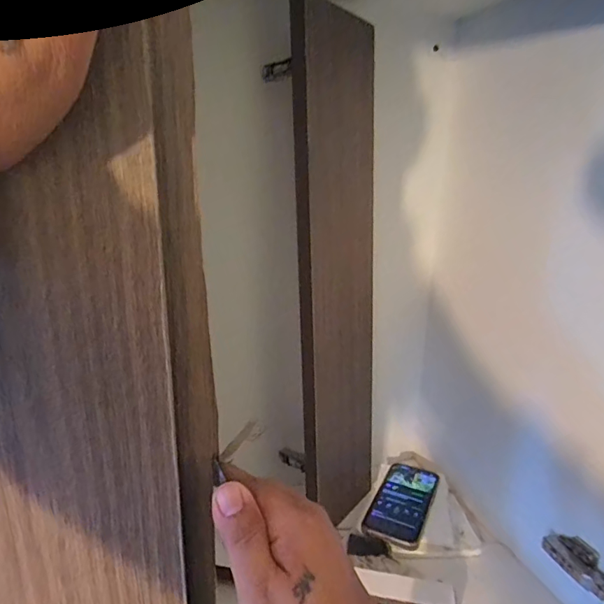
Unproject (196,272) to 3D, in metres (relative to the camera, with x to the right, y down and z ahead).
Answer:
(-0.058, -0.016, 0.254)

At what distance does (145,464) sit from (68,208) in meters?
0.138

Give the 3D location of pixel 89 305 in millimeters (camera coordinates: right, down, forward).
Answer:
(-100, 1, 218)

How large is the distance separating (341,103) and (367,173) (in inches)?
3.98

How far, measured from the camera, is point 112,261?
0.218 m

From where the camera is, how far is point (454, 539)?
2.074ft

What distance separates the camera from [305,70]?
50.5 cm

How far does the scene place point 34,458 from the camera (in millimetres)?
227

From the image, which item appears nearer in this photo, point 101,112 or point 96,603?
point 101,112

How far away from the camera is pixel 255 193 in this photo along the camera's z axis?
636 millimetres

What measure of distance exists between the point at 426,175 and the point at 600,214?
0.901 feet

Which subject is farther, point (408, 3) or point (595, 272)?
point (408, 3)

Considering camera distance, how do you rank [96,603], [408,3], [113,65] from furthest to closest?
[408,3] > [96,603] > [113,65]

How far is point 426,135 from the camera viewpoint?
0.696 meters

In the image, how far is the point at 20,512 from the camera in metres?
0.232

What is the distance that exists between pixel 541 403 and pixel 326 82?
1.535ft

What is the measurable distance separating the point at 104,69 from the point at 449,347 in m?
0.626

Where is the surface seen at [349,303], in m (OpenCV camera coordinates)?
(0.066, 0.002, 0.631)

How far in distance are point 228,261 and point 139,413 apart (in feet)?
1.431

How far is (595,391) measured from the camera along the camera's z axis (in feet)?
1.628

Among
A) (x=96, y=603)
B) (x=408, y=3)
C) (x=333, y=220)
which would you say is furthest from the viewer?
(x=408, y=3)

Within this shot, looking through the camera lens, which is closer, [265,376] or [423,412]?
[265,376]

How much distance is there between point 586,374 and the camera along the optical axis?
19.93 inches
